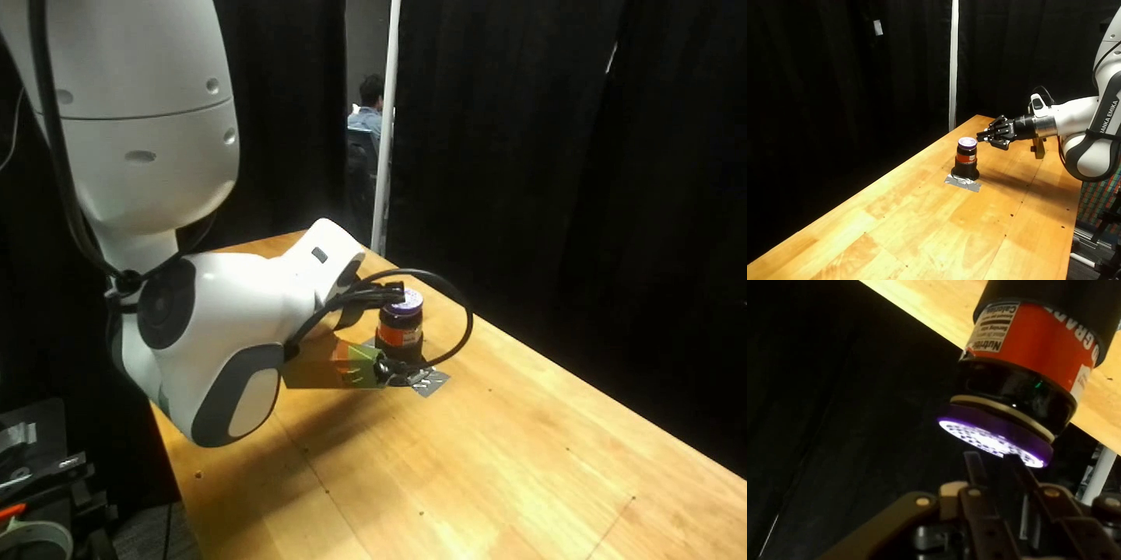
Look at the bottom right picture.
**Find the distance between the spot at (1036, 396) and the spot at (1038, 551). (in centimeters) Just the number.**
7.5

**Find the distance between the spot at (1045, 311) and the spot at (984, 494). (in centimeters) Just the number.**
9.9

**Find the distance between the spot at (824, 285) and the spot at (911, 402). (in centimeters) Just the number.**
33.0

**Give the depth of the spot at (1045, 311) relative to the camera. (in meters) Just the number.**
0.176

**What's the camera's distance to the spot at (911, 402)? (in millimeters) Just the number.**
909

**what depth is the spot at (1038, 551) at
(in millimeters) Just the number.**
125

